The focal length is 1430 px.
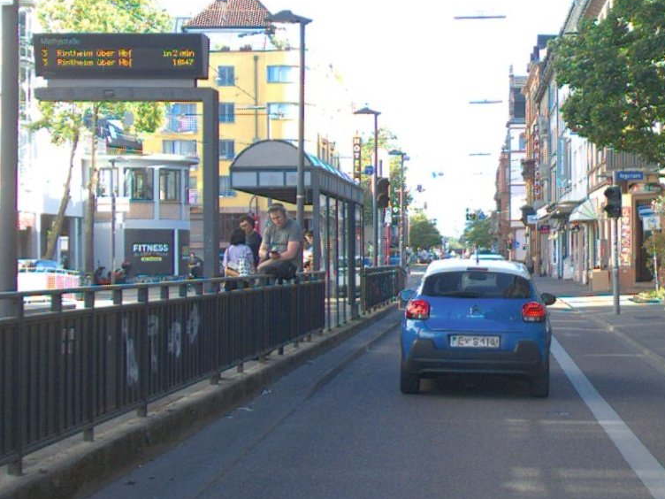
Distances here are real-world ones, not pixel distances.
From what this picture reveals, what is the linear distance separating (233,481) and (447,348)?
227 inches

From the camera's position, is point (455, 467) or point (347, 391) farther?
point (347, 391)

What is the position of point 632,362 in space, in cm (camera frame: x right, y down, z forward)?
(425, 153, 1997)

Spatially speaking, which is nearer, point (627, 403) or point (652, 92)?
point (627, 403)

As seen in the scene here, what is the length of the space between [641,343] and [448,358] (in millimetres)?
9144

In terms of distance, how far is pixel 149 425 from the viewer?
34.0 feet

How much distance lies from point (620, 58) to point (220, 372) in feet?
104

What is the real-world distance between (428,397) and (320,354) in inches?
154

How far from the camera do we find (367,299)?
31.1m

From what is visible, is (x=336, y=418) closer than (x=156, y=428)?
No

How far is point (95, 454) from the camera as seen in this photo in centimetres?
899

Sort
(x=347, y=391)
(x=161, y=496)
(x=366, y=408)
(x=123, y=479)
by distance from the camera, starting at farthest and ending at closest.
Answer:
(x=347, y=391) > (x=366, y=408) > (x=123, y=479) > (x=161, y=496)

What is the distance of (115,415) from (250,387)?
15.5ft

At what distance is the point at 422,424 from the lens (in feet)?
42.3

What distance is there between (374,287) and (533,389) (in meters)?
16.3

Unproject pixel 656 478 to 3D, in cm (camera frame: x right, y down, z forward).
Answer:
(232, 157, 1008)

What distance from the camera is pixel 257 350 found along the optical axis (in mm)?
16374

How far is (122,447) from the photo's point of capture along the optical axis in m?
9.64

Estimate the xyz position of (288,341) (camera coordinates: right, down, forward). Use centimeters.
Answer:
(-56, 114, 1888)

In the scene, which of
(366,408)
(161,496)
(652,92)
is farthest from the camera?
(652,92)

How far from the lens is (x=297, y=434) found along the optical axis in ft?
39.6

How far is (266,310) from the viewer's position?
16.6m

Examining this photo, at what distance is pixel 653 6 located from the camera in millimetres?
42820
